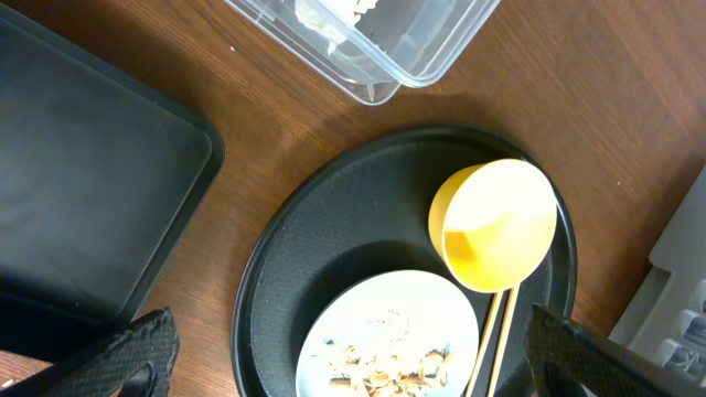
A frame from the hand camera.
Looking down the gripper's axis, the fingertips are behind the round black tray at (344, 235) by 20.3 centimeters.
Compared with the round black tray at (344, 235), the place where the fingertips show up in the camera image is lower.
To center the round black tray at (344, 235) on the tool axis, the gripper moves 0.8 centimeters left and 9.7 centimeters down.
